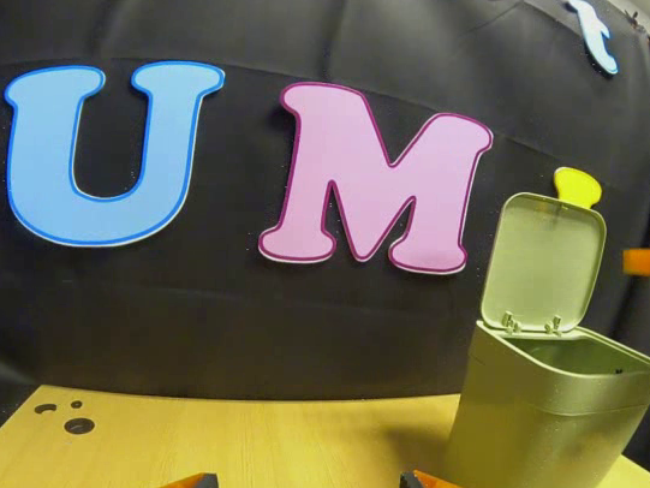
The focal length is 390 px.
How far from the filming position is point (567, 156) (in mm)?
652

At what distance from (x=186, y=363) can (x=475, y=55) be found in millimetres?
767

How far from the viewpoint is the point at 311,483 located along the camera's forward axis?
16.67 inches

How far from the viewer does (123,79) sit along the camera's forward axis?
17.33 inches

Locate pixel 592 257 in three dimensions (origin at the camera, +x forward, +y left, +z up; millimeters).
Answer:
(470, -394, -3)

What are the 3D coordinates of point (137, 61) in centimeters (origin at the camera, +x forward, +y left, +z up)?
(44.0, 25.1, 30.4)

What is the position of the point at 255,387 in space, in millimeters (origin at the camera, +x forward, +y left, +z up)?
(607, 120, -277)

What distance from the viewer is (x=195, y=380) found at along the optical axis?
0.582 meters

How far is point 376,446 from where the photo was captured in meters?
0.531

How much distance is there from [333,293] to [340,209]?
150 mm

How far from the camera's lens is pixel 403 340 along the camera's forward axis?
62.7 centimetres

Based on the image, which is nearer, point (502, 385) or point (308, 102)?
point (502, 385)

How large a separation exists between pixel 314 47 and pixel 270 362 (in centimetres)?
56.5

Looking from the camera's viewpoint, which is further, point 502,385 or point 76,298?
point 76,298

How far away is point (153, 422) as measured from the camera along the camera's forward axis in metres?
0.523

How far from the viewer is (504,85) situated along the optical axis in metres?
0.587

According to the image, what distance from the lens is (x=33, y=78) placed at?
0.378 m

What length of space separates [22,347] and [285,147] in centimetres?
57.8

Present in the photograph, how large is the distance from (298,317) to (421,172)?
1.050ft

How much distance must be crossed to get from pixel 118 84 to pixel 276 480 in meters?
0.660

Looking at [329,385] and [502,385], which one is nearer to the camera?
[502,385]
